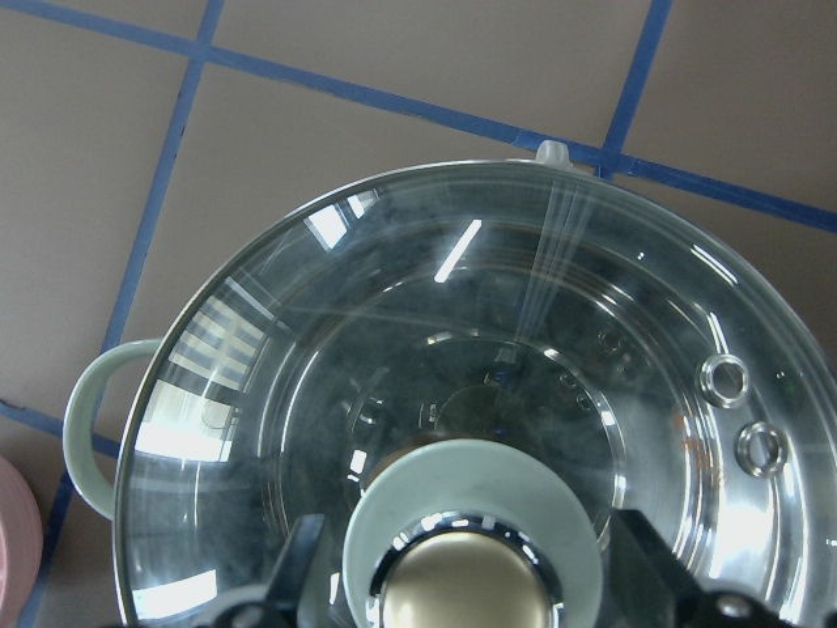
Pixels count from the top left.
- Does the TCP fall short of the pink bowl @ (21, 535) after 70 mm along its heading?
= yes
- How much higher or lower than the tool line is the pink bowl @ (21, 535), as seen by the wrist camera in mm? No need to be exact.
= down by 73
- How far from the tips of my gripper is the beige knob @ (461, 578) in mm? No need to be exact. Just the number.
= 22
